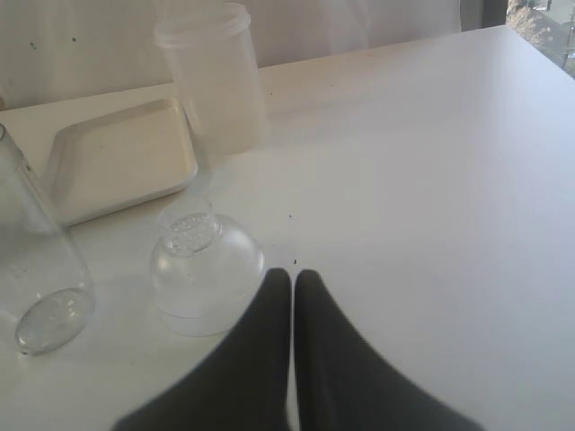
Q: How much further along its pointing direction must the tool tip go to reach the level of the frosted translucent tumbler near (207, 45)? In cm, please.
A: 35.6 cm.
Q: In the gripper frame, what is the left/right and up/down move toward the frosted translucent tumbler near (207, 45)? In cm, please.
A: It's 7.5 cm left and 6.0 cm up.
